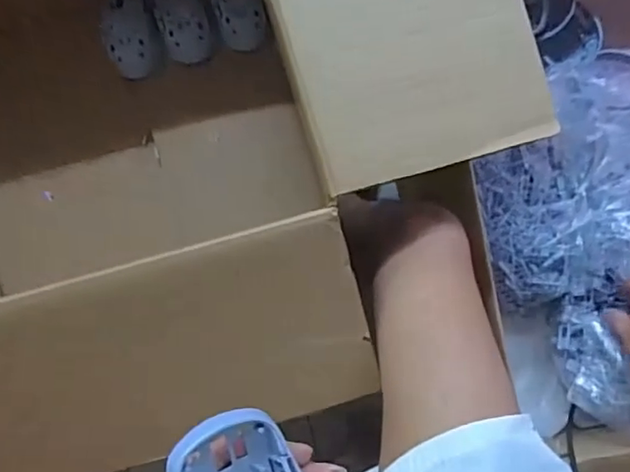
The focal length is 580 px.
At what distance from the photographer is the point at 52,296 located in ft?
1.28

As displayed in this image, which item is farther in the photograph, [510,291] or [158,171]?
[158,171]

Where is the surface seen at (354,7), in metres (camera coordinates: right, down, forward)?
(0.027, -0.146, 0.394)

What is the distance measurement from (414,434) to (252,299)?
17.5 cm

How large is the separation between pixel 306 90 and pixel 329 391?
22.9 cm

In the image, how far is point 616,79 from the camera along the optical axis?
62.9cm

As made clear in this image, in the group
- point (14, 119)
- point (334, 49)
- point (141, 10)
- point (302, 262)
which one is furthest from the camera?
point (14, 119)

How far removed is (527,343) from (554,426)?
0.326ft

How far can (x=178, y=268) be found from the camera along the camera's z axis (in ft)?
1.34

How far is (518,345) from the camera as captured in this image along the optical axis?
0.66m

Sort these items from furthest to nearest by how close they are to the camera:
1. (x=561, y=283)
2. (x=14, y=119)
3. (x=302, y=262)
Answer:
(x=14, y=119) > (x=561, y=283) > (x=302, y=262)

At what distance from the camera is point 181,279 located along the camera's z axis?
0.41m

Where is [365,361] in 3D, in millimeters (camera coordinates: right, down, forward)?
(43, 104, 467)

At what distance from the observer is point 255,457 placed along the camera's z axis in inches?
11.76

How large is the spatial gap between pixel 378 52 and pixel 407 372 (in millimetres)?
244

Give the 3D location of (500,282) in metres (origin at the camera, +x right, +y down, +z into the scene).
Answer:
(0.204, 0.052, 0.620)

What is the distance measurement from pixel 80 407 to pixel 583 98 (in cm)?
60.3

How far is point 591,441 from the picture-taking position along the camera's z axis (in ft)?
1.92

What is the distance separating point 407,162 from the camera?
1.339 ft

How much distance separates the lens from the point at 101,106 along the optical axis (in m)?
1.13

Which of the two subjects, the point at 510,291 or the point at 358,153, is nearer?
the point at 358,153

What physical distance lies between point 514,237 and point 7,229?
597 mm
